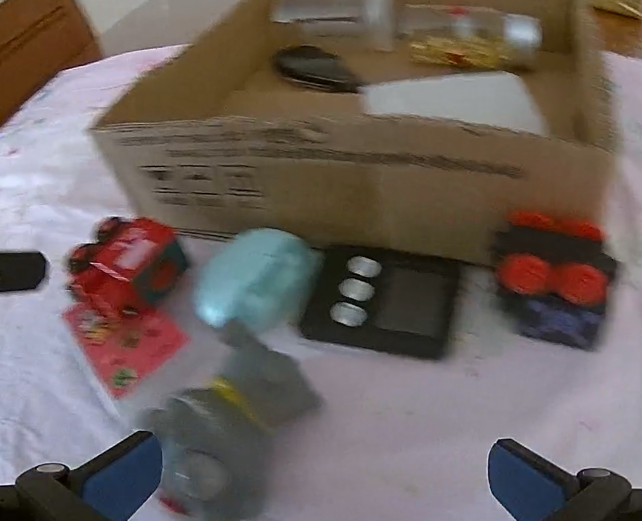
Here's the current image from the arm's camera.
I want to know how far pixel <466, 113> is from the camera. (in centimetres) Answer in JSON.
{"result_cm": 22.5}

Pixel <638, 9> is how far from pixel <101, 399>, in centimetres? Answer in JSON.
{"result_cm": 58.2}

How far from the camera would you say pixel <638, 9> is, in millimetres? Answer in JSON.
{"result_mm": 410}

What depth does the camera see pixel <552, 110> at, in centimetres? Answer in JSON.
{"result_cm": 29.3}

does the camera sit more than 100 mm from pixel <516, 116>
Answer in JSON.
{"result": true}

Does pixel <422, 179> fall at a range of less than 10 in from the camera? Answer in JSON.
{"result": true}

